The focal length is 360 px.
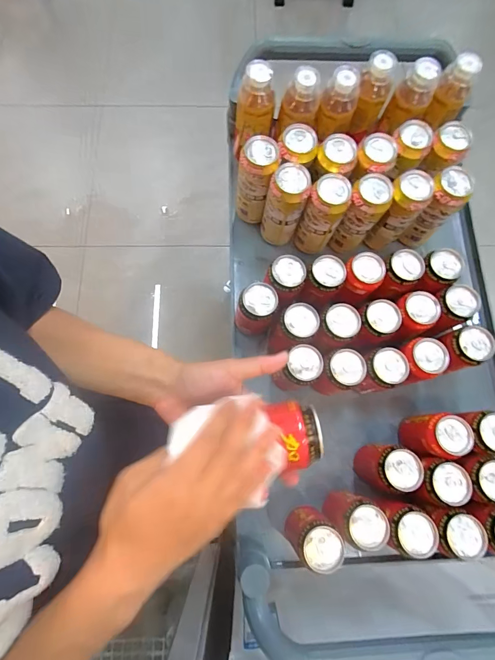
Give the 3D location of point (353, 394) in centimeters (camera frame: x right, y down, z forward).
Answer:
(19.0, 11.5, 63.6)

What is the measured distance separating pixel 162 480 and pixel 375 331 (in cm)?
40.0

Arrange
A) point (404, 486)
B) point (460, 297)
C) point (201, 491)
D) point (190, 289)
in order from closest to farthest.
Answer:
point (201, 491) → point (404, 486) → point (460, 297) → point (190, 289)

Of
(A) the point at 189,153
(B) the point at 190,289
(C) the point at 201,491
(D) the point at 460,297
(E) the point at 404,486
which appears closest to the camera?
(C) the point at 201,491

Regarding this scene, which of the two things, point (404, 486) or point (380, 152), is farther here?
point (380, 152)

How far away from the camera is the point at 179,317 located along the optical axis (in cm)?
158.9

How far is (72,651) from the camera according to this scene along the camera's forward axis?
0.269m

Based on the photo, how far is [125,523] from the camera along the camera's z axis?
0.907ft

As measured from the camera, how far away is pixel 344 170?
56.5 cm

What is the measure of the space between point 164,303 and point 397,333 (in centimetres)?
118.4

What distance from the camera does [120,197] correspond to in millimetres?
1769

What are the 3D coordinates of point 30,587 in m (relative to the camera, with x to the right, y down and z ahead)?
(-0.164, 0.195, 0.269)

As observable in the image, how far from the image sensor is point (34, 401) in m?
0.282

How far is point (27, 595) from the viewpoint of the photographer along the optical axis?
0.271 m

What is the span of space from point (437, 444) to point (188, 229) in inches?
59.61

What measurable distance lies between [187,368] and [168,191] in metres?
1.594

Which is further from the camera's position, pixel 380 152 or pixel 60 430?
pixel 380 152

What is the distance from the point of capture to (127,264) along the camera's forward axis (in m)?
1.676

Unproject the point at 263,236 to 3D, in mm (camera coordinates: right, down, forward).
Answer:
(30, -179, 685)

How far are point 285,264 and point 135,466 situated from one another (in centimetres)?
37.7

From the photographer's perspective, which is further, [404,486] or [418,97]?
[418,97]

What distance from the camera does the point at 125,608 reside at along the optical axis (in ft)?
0.910

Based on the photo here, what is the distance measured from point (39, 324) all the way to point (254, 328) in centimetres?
32.6
